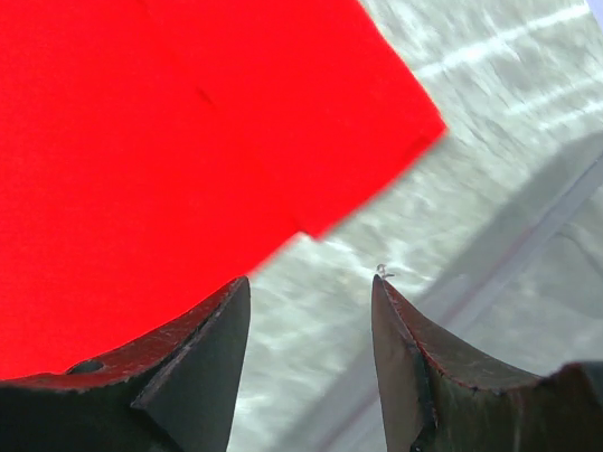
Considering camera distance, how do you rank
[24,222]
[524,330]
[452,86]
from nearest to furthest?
[24,222]
[452,86]
[524,330]

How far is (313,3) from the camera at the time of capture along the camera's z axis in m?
0.24

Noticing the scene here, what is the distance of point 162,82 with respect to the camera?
0.23 meters

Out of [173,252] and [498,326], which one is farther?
[498,326]

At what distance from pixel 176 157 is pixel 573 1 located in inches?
10.41

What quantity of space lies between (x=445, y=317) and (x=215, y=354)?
0.20 metres

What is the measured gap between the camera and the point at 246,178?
243 millimetres

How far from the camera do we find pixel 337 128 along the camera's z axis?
24.6 cm

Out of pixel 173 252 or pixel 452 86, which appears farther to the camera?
pixel 452 86

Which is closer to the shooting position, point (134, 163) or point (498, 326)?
point (134, 163)

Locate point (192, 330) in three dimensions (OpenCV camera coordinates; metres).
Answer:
(-0.024, 0.023, 0.098)

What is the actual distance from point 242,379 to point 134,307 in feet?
0.24

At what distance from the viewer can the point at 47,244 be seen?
229 millimetres

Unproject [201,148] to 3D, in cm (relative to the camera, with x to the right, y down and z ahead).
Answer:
(-5.3, -4.1, 23.8)

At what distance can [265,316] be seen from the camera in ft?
0.83

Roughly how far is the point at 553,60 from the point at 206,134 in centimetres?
22.1

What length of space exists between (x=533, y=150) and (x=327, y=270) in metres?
0.15

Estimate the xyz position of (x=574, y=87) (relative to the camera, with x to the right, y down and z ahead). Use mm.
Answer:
(177, -90, 276)

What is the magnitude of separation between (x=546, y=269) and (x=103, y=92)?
28.5 centimetres

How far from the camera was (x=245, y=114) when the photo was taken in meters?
0.24

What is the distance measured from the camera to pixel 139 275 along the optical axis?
0.24 m

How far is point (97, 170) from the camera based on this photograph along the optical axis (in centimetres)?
23.1

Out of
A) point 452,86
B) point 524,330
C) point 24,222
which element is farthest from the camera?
point 524,330
